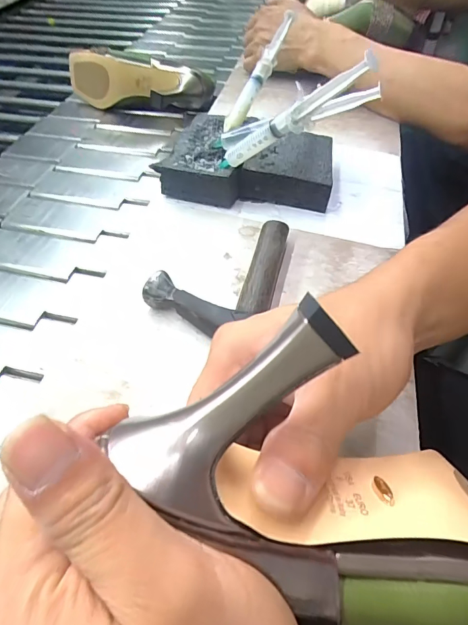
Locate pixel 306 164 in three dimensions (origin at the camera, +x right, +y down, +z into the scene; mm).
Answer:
(71, -145, 399)

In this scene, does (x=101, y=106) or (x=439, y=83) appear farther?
(x=101, y=106)

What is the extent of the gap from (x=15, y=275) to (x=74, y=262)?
0.061m

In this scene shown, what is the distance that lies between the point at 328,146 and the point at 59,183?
0.352 metres

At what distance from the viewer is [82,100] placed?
706 millimetres

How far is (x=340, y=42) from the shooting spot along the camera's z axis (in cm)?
55.1

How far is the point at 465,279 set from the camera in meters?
0.219

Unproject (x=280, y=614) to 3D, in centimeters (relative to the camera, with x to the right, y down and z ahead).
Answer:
(1.3, 8.3, 11.3)

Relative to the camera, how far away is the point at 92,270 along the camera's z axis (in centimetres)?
43.5

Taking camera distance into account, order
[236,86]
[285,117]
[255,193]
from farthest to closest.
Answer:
[236,86] > [255,193] > [285,117]

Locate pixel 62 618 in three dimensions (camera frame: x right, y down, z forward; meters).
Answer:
(-0.042, 0.075, 0.100)

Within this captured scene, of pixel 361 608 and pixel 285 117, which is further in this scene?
pixel 285 117

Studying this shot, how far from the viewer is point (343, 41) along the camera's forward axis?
0.549 meters

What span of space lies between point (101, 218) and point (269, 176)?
21.7cm

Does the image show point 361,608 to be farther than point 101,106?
No

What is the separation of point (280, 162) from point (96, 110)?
443 mm

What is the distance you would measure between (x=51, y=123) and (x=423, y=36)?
6.458ft

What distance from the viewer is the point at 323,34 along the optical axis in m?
0.562

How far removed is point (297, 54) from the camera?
0.575 m

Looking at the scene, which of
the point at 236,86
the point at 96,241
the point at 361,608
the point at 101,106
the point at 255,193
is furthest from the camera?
the point at 101,106

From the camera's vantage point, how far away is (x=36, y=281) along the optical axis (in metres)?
0.424

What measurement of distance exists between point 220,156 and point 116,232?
0.152 meters

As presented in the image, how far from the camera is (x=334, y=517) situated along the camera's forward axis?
0.145 meters
